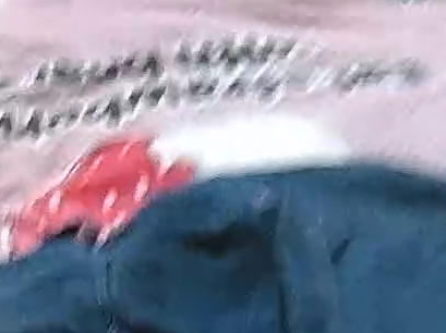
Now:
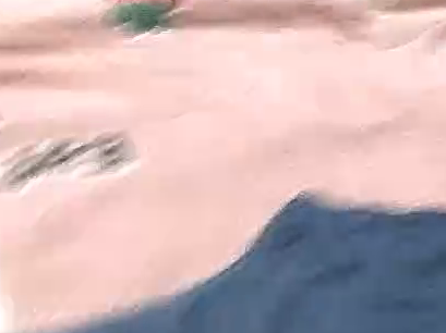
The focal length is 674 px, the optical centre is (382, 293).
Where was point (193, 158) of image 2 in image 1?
out of view
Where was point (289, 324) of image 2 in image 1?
out of view
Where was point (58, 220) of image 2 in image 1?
[386, 114]
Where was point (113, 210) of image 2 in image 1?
[428, 112]
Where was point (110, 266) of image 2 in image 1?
[435, 145]
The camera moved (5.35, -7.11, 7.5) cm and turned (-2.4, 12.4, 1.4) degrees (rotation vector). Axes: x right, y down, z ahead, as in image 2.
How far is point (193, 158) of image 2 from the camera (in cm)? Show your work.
In image 1: out of view, so can't triangulate
Depth by eye: about 27.5 cm
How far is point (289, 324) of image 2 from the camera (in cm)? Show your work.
In image 1: out of view, so can't triangulate
Depth by eye: about 21.6 cm
